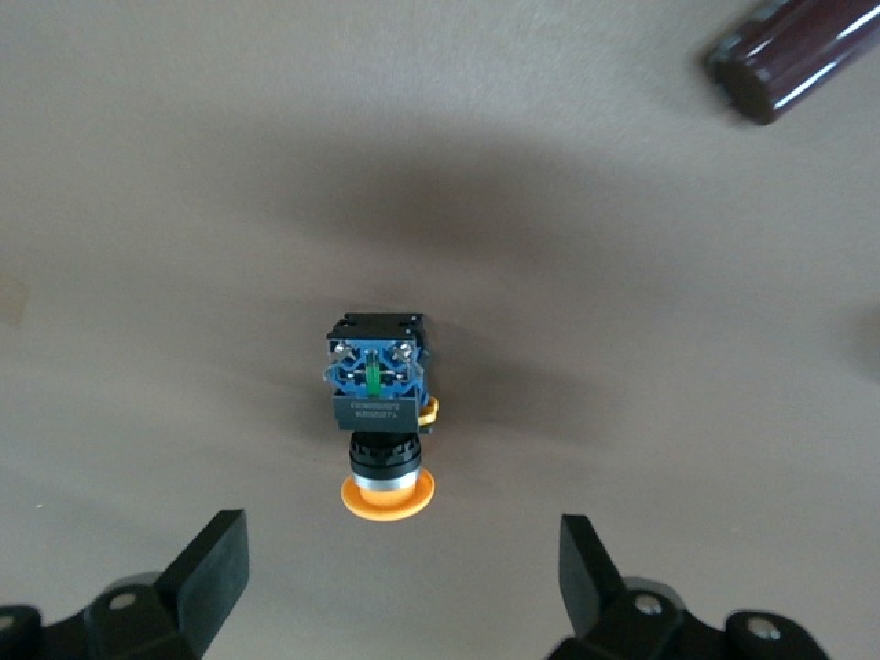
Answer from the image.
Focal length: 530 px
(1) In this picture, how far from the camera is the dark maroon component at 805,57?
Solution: 14.9 cm
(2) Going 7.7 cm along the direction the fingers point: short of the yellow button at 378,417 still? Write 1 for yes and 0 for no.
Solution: 0
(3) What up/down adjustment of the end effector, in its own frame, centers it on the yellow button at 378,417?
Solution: Up: 2.3 cm
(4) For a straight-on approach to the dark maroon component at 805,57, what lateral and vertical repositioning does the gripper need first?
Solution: Right: 11.3 cm; up: 13.8 cm
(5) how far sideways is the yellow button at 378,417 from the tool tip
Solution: Left: 1.3 cm
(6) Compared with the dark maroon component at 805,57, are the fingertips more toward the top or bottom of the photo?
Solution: Bottom
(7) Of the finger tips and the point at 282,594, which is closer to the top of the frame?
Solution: The finger tips
